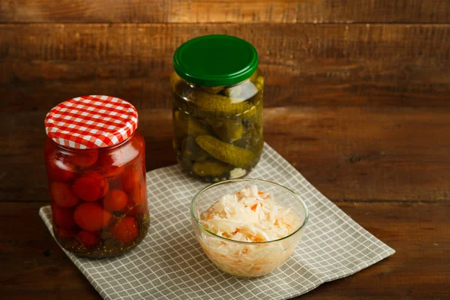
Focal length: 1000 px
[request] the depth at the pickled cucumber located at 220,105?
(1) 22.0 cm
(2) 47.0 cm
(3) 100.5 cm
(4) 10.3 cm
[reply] (3) 100.5 cm
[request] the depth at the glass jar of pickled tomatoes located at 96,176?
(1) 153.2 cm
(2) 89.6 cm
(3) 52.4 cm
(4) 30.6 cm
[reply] (2) 89.6 cm
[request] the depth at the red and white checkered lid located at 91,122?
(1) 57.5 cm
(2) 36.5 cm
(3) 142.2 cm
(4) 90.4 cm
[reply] (4) 90.4 cm
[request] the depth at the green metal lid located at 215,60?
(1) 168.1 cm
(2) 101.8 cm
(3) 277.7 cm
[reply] (2) 101.8 cm
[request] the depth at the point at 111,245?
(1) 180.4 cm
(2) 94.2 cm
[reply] (2) 94.2 cm
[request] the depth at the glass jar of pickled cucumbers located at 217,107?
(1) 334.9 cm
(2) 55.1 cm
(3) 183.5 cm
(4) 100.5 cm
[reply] (4) 100.5 cm
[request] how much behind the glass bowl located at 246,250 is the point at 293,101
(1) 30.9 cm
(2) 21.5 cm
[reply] (1) 30.9 cm
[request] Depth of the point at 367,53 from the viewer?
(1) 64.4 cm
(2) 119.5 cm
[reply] (2) 119.5 cm
